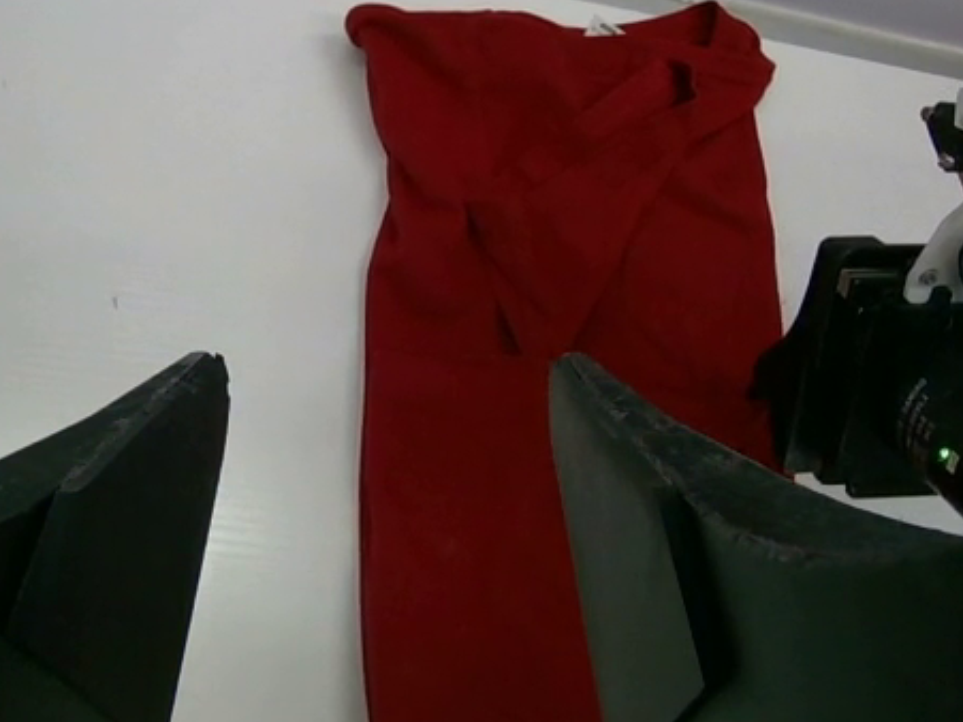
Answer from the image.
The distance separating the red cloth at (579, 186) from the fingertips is 0.33 m.
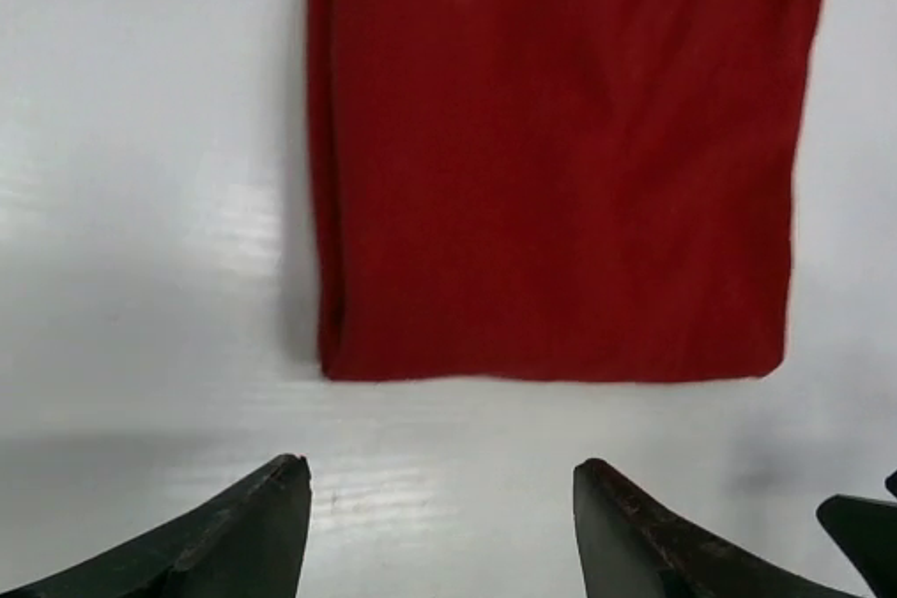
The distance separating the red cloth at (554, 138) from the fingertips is 0.14 m.
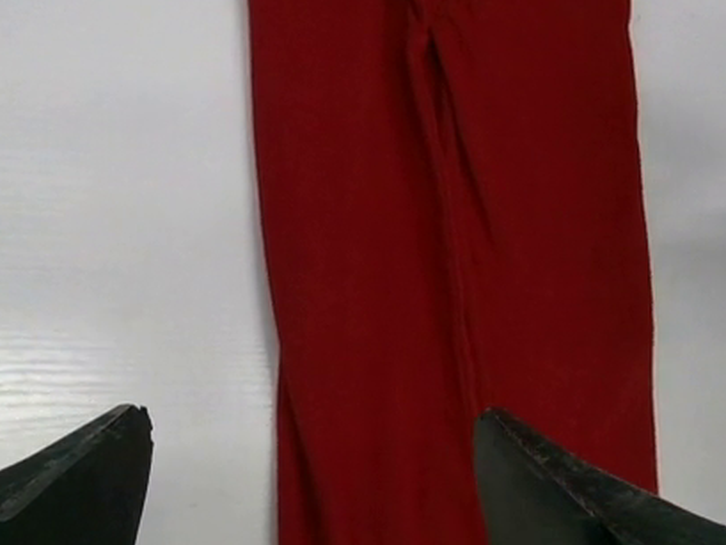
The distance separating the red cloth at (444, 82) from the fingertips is 0.26 m.
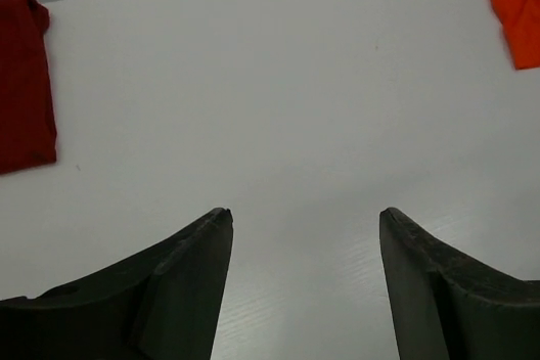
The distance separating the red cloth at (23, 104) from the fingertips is 0.42 m.
